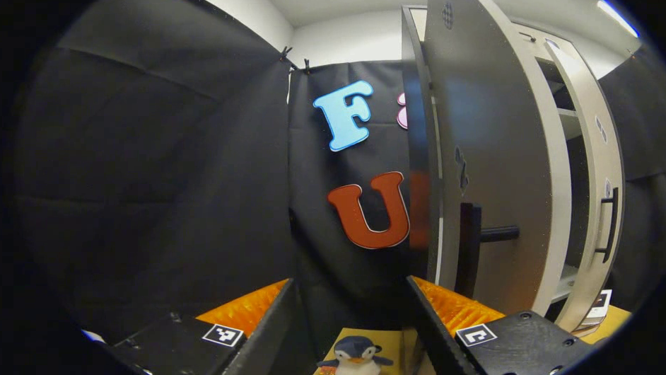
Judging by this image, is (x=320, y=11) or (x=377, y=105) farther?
(x=320, y=11)

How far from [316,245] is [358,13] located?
6.787ft

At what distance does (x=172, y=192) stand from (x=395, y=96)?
1000 millimetres

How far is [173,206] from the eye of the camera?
0.501 m

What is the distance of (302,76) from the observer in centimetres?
105.6

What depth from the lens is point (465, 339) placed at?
0.188ft

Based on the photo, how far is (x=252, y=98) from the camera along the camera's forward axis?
0.776 metres

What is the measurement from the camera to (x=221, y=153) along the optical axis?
2.173 ft

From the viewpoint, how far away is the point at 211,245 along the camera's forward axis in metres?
0.604

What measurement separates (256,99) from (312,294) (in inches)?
40.84

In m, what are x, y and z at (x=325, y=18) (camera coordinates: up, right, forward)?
(1.698, -0.124, 1.494)

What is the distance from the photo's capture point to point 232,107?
2.271 ft

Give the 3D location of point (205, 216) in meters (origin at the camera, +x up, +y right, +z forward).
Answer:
(-0.096, -0.379, 0.597)

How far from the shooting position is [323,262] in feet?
3.363

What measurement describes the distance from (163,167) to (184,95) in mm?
239

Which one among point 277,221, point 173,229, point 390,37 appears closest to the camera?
point 173,229

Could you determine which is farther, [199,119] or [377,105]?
[377,105]
